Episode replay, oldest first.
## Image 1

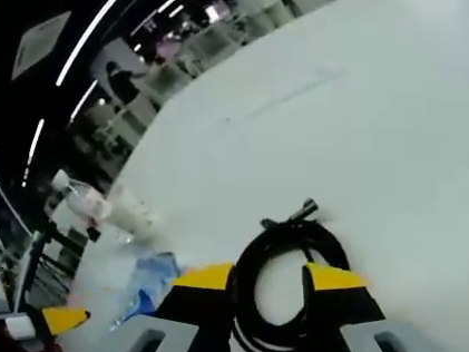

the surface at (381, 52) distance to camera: 11 inches.
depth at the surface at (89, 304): 14 inches.
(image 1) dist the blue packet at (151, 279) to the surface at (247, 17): 105 inches.
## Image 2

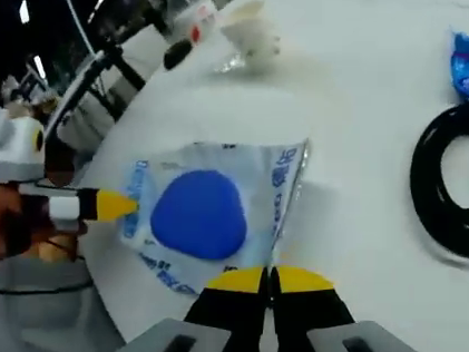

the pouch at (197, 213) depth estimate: 7 inches.
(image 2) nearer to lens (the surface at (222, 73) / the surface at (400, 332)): The surface at (400, 332).
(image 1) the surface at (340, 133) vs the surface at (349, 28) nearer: The surface at (340, 133).
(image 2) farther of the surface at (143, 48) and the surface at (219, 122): The surface at (143, 48).
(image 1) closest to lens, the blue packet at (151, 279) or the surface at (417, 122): The surface at (417, 122).
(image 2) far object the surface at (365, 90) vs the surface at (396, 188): The surface at (365, 90).
